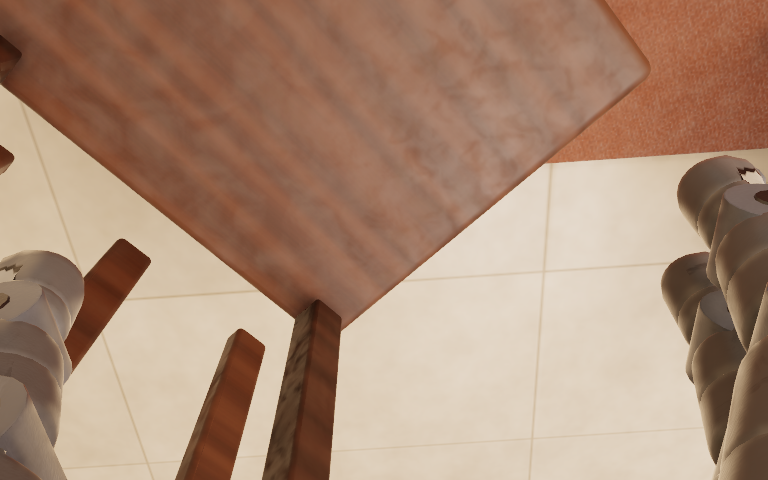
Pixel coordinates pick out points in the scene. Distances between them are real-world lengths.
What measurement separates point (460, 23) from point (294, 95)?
181mm

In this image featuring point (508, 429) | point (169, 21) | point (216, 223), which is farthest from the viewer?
point (508, 429)

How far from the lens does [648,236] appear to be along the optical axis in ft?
3.965

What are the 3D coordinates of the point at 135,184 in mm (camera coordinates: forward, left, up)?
(625, 274, 61)

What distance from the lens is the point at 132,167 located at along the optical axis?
2.022 feet

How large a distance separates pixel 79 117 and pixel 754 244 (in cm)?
64.0

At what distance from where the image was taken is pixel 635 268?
1.243 metres

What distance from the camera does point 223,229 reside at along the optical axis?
0.652m

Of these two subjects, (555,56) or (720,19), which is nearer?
(555,56)

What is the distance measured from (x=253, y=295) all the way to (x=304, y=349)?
2.208ft

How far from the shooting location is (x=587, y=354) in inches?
52.98

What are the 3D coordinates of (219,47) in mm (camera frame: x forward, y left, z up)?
(563, 163, 191)

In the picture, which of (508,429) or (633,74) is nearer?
(633,74)

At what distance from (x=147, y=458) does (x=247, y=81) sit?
4.067ft

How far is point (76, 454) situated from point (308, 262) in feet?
3.841

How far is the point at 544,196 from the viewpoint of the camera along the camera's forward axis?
1.162m

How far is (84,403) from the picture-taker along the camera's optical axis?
138.0cm

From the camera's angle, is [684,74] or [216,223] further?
[684,74]

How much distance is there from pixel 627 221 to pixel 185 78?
950 millimetres

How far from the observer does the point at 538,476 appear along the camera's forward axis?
152.6 centimetres

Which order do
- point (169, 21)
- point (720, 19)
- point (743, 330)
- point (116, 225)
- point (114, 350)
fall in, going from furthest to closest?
point (114, 350) → point (116, 225) → point (720, 19) → point (169, 21) → point (743, 330)

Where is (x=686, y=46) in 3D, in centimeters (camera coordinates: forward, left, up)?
(102.4, -54.6, 34.9)

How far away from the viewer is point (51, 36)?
1.821 ft
